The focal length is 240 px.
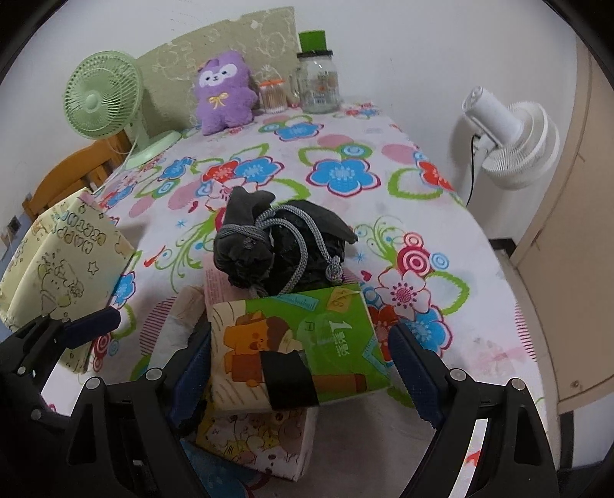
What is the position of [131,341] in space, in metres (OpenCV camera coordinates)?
(-0.144, 0.066, 0.150)

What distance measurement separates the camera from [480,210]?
77.8 cm

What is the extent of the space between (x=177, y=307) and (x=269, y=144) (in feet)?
0.944

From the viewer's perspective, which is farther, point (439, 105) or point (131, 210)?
point (439, 105)

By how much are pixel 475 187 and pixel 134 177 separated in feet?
3.485

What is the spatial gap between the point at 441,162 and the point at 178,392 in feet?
2.732

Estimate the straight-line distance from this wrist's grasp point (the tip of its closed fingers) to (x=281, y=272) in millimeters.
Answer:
35

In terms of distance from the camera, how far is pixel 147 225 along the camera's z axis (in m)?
0.247

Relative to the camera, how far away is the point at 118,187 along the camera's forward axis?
0.372 meters

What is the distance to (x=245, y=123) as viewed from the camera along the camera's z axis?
42.5cm

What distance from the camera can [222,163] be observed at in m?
0.316

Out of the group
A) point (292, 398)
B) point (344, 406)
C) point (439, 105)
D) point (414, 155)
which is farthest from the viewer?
point (439, 105)

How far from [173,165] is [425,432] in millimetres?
490

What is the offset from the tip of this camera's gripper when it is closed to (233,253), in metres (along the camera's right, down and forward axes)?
(-0.043, -0.042, 0.004)

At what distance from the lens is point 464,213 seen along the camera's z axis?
0.192m

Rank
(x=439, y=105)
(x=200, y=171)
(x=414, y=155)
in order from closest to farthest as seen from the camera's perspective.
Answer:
(x=414, y=155) → (x=200, y=171) → (x=439, y=105)

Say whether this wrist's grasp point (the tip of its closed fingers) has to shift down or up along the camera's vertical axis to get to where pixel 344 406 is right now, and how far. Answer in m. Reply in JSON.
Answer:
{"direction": "down", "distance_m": 0.043}

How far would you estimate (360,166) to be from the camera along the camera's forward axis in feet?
0.850

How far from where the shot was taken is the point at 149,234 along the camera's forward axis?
0.235m

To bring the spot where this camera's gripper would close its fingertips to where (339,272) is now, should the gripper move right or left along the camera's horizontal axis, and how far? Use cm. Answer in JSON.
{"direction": "right", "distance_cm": 1.9}

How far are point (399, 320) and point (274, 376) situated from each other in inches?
3.62

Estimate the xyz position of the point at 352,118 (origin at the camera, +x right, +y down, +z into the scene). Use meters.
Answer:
(0.089, -0.272, 0.380)

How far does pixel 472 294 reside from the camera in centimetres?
14.0

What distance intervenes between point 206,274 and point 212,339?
8.9 centimetres

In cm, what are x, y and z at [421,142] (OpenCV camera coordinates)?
(35.0, -36.1, 58.1)

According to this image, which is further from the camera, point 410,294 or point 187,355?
point 410,294

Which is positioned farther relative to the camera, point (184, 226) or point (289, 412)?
point (184, 226)
